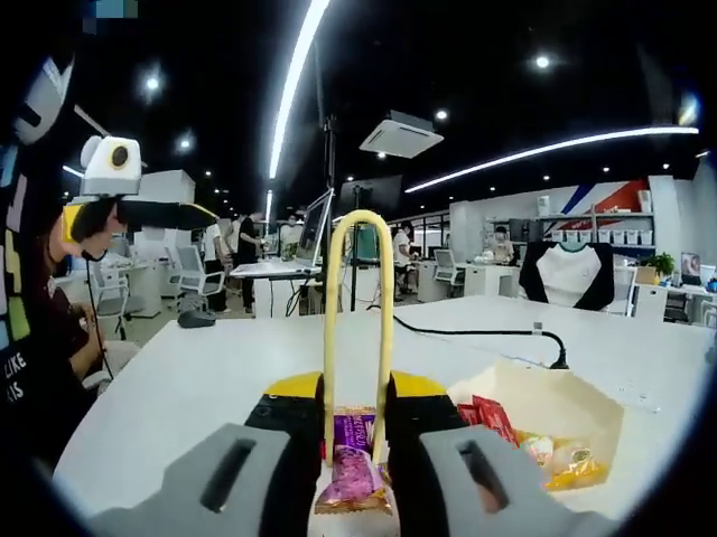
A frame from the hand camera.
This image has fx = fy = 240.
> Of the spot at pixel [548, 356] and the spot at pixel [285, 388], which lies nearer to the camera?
The nearer one is the spot at pixel [285, 388].
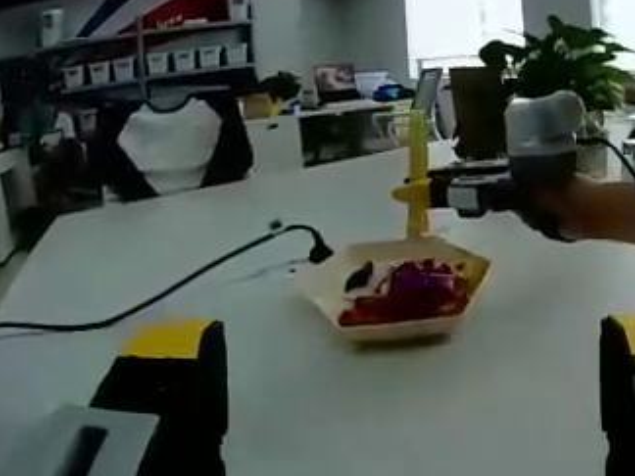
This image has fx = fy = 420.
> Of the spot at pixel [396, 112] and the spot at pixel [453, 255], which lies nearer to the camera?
The nearer one is the spot at pixel [453, 255].
